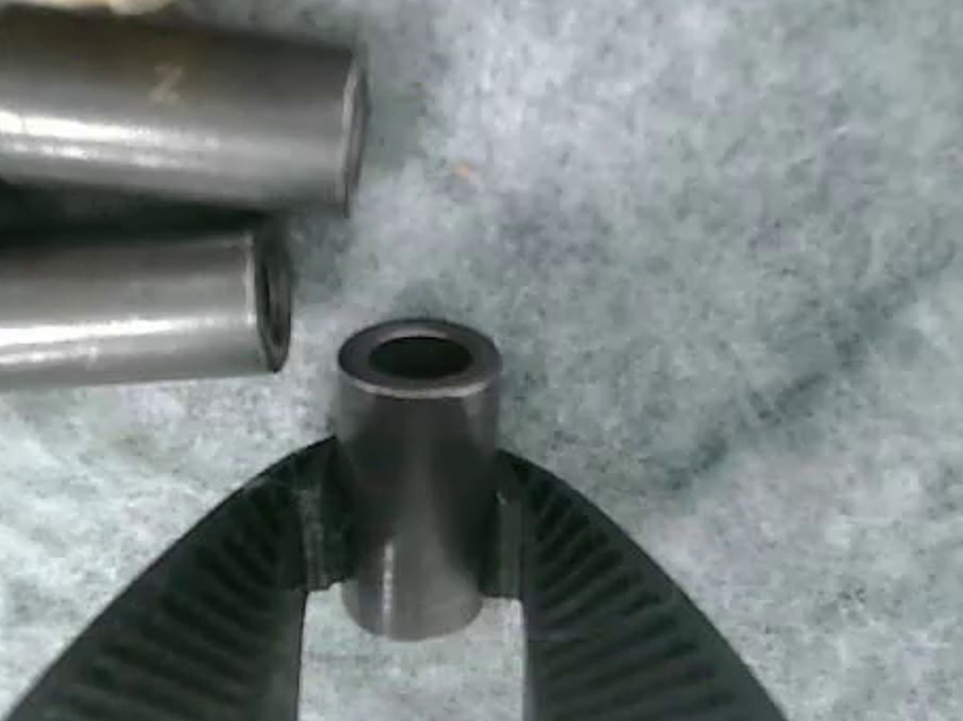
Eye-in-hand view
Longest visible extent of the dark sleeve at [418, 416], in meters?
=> It's 0.038 m long.
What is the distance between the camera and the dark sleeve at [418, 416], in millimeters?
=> Looks like 99 mm.
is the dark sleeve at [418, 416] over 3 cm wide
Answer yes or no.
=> No
